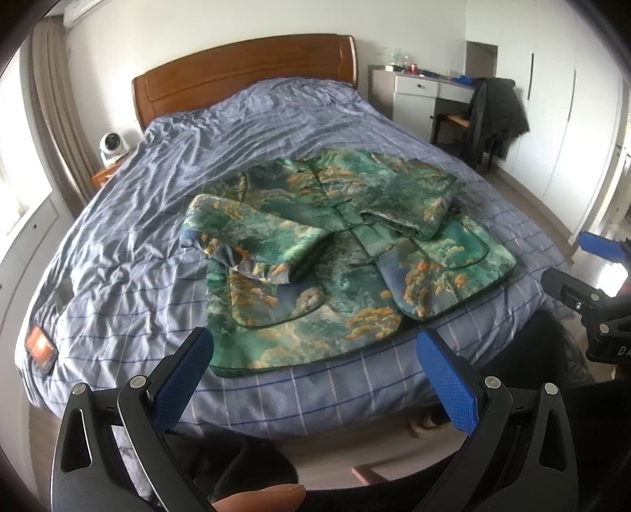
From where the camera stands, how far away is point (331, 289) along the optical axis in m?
0.340

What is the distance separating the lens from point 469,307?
0.307m

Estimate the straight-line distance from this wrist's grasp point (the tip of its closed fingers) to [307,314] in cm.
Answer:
18.8

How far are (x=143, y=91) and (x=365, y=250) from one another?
1.995m

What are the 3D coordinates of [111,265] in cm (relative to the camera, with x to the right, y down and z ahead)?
(-47.2, 0.9, 42.4)

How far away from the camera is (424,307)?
29.4cm

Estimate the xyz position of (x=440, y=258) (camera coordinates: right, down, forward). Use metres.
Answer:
(0.197, -0.005, 0.345)

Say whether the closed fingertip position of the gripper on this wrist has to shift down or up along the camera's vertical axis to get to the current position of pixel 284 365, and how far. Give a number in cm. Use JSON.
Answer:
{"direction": "down", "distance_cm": 8.7}

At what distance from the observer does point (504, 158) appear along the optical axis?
1.518 meters

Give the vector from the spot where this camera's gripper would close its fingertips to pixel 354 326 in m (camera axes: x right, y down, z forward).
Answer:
(0.051, 0.048, 0.168)

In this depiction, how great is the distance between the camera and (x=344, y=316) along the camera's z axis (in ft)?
1.017

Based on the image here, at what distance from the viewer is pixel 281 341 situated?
28.8 cm

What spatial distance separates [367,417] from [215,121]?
4.984 feet

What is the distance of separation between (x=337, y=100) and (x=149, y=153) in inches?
43.51

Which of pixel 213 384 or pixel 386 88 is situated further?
pixel 386 88

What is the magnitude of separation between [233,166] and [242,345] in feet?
1.957

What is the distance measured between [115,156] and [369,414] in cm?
224.4

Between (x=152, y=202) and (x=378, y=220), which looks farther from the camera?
(x=152, y=202)

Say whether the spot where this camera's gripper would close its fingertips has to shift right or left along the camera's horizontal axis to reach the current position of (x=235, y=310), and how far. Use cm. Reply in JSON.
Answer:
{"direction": "left", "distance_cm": 10.6}

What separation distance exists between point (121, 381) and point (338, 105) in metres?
1.509

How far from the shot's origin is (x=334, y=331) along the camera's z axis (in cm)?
29.8

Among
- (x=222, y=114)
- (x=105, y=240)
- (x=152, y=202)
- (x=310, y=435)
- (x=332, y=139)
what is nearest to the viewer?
(x=310, y=435)

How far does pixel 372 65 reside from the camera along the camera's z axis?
4.866 ft

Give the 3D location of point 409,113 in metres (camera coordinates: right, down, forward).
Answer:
(0.719, -1.112, 1.489)

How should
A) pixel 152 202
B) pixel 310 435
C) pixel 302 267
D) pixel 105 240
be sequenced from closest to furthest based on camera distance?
pixel 310 435 < pixel 302 267 < pixel 105 240 < pixel 152 202

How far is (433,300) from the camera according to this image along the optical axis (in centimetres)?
29.9
